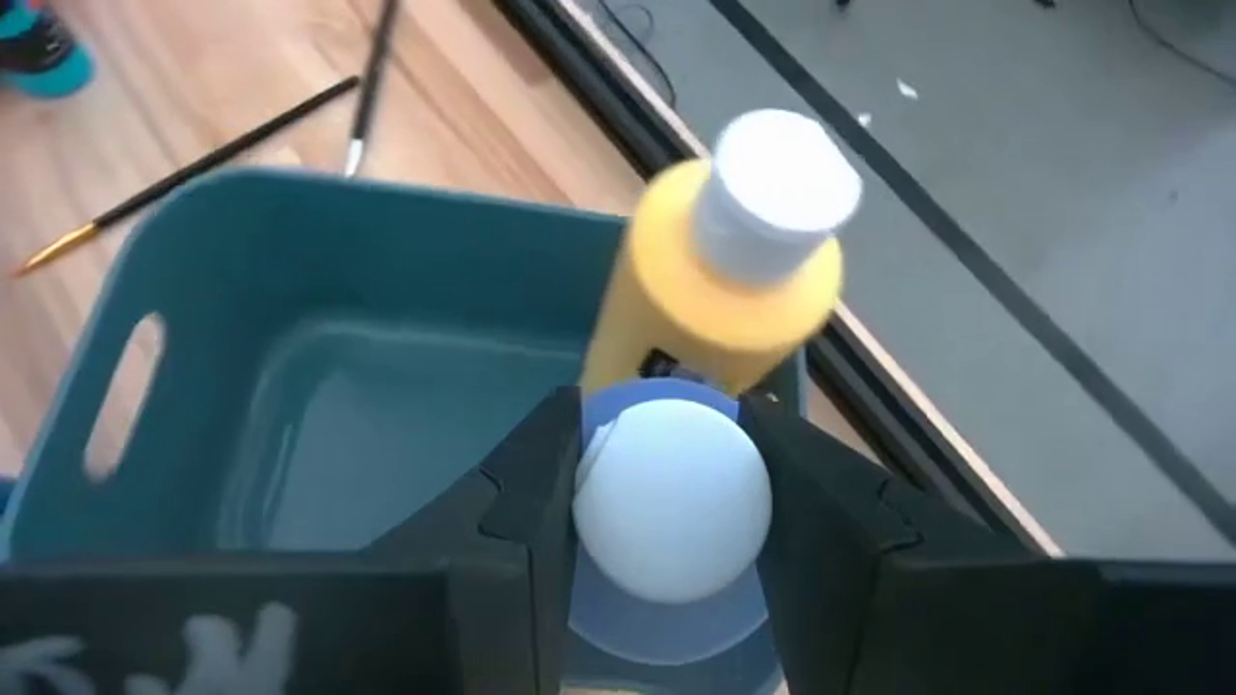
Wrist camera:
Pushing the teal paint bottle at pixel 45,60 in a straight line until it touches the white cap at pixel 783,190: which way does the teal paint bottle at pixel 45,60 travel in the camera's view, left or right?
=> Right
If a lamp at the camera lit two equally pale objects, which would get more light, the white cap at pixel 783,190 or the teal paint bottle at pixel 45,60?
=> The white cap
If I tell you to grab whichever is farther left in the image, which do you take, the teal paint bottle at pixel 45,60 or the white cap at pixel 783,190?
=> The teal paint bottle
